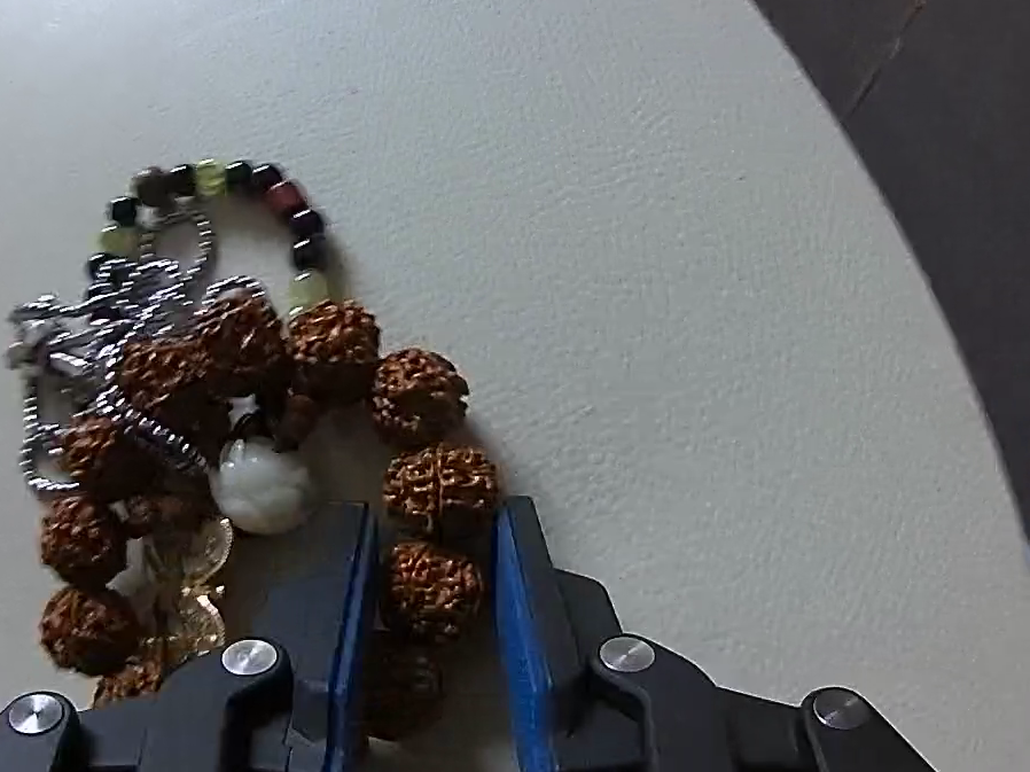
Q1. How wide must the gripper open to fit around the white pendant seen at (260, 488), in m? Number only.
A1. 0.019

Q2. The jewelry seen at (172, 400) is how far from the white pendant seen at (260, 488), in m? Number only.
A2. 0.022

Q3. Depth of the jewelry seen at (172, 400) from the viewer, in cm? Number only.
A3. 12.1

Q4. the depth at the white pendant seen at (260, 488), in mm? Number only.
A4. 120

